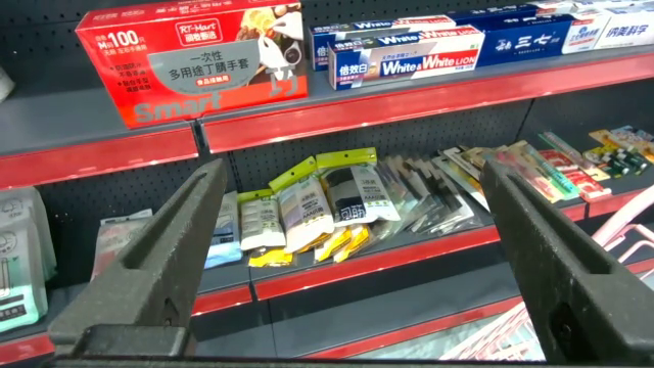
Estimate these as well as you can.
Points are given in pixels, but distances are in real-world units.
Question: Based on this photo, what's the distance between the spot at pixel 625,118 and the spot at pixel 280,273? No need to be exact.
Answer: about 1.22 meters

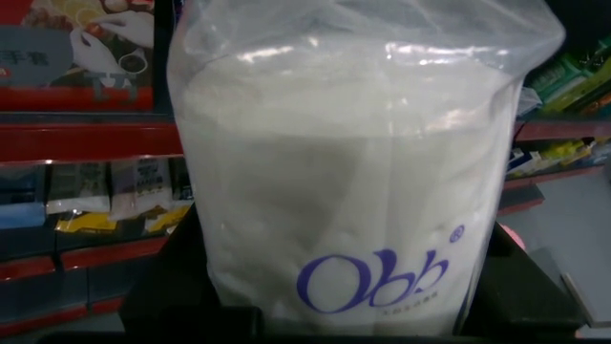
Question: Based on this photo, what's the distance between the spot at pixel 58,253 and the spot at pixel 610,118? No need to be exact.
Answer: about 1.22 meters

